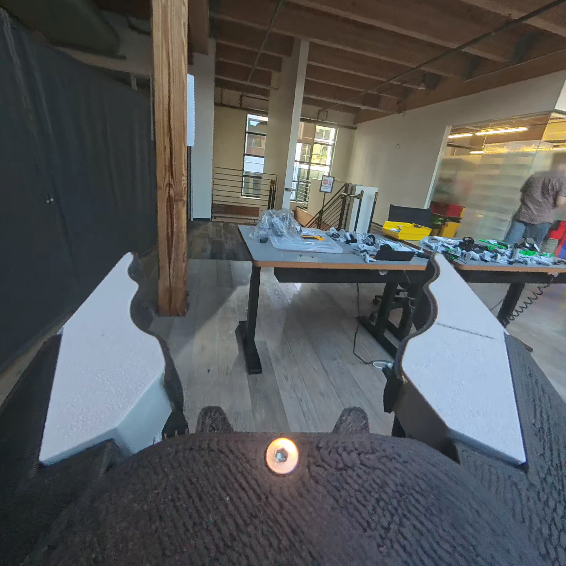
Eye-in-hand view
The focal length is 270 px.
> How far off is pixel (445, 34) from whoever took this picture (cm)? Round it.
Somewhere near 364 centimeters.
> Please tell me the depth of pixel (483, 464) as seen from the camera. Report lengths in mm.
Pixel (483, 464) sits about 55 millimeters away.
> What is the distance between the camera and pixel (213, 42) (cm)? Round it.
I'd estimate 452 centimeters.
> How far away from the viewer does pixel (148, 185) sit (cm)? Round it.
The camera is 310 centimeters from pixel (148, 185).
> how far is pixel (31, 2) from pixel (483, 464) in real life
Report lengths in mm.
Somewhere around 4994 millimeters.
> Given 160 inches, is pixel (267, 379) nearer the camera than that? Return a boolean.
True
